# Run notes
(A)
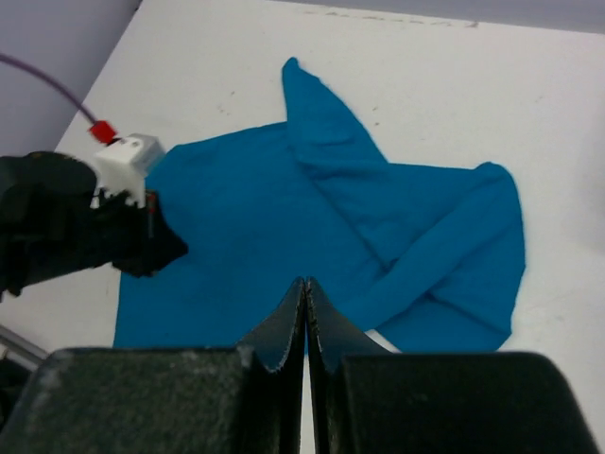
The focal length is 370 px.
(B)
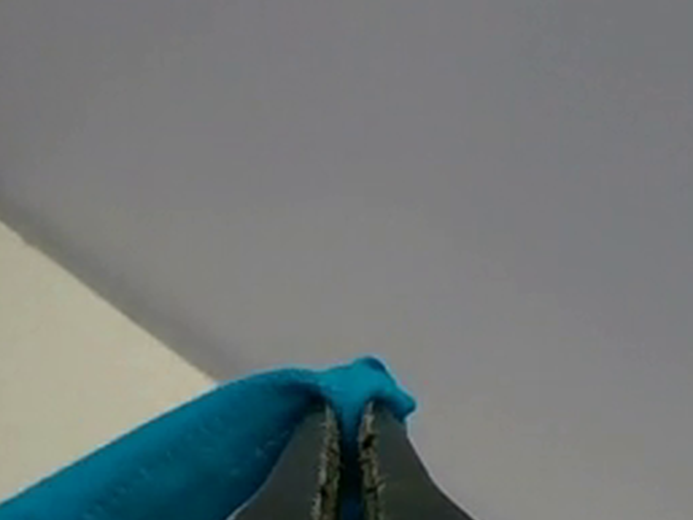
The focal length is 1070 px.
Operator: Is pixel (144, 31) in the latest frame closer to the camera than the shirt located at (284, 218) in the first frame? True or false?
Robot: False
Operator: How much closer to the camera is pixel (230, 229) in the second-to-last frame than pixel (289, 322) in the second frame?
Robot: 37.1cm
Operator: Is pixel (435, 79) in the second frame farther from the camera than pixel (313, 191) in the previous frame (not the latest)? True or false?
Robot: True
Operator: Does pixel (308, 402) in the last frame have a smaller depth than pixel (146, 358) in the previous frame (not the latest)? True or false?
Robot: False
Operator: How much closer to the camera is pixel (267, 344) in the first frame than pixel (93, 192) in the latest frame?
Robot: 91.5cm
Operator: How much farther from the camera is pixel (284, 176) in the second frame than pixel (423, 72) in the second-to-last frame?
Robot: 30.5cm
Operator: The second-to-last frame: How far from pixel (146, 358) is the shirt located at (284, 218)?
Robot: Approx. 49.8cm
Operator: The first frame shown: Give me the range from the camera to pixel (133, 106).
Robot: Approx. 67.3cm
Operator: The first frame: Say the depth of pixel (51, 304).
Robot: Approx. 58.3cm
